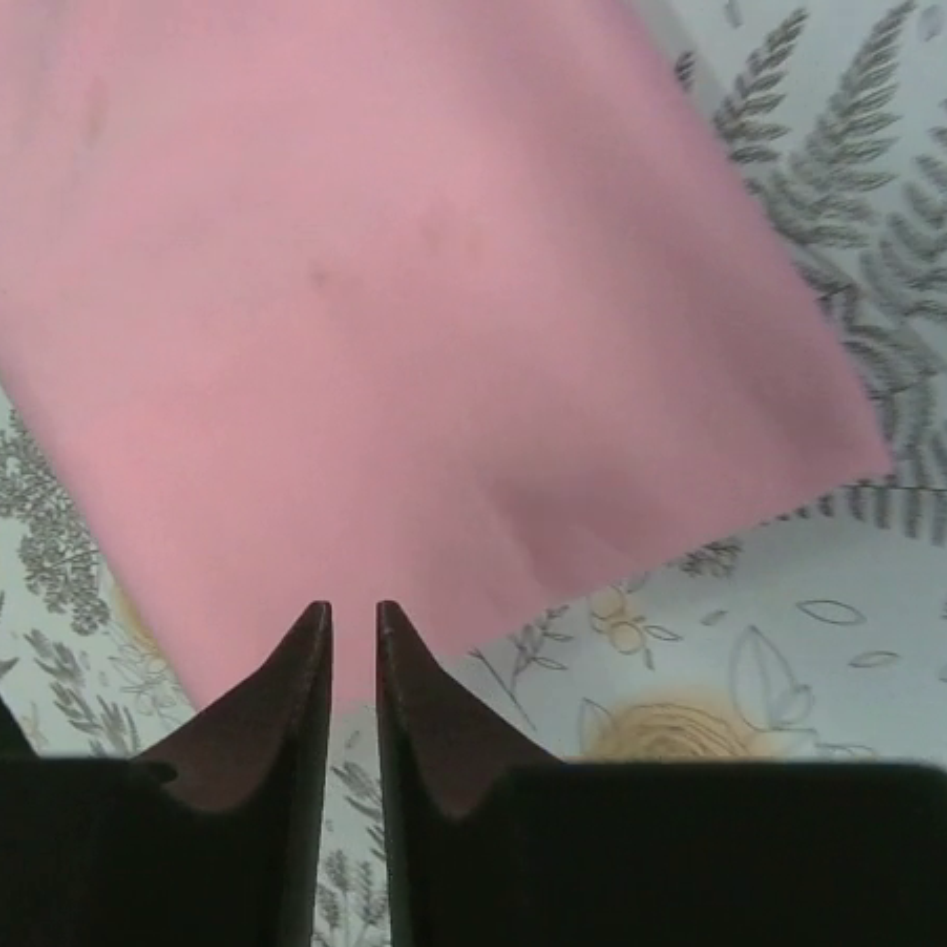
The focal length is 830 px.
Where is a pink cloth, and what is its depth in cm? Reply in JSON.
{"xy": [366, 303], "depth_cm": 19.6}
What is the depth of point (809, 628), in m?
0.18
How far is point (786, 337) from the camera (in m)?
0.16
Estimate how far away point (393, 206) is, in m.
0.19
